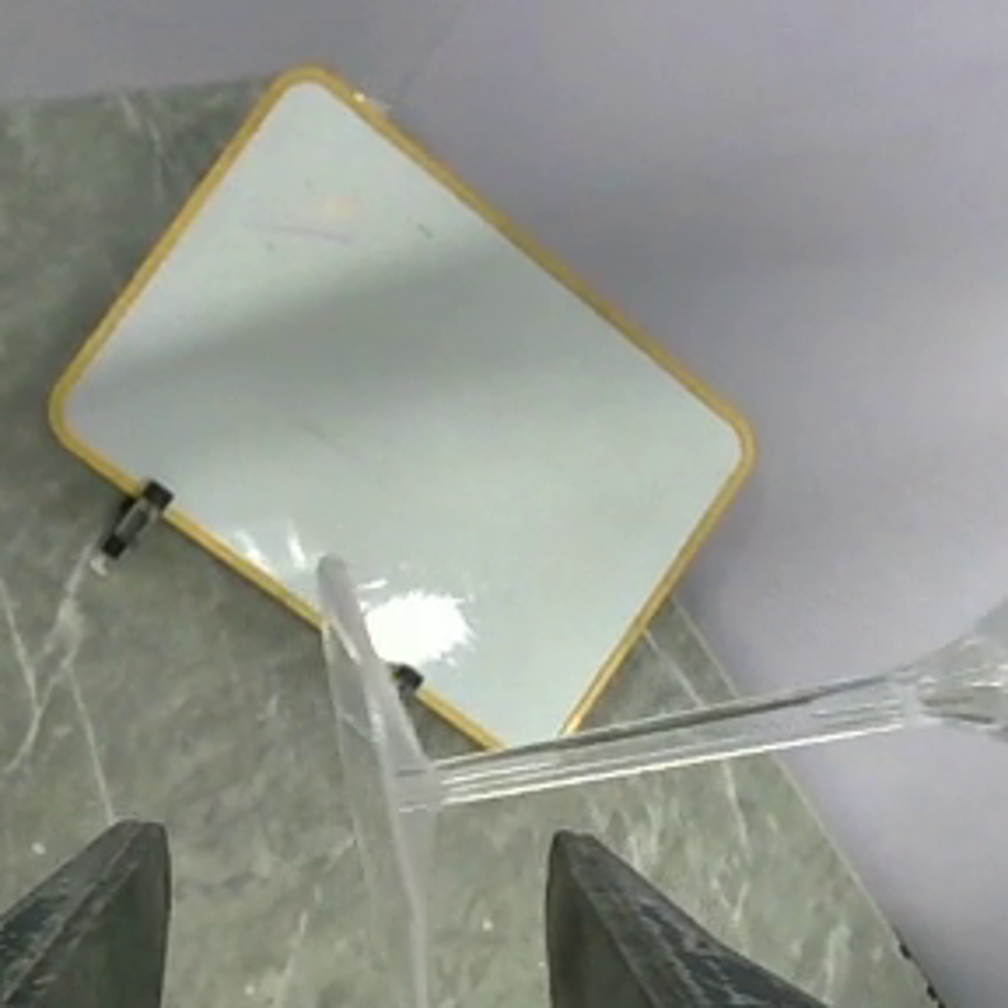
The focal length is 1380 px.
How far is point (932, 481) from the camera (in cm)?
74.7
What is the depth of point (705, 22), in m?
0.741
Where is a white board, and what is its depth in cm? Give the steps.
Location: (358, 376)
Edges: (167, 239), (663, 593)
Apparent span = √((663 - 167)² + (593 - 239)²) = 609 px
Actual span ≈ 29.5 cm
Depth = focal length · actual span / apparent span = 1380 · 29.5 / 609 = 66.8 cm
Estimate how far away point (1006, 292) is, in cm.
68.4
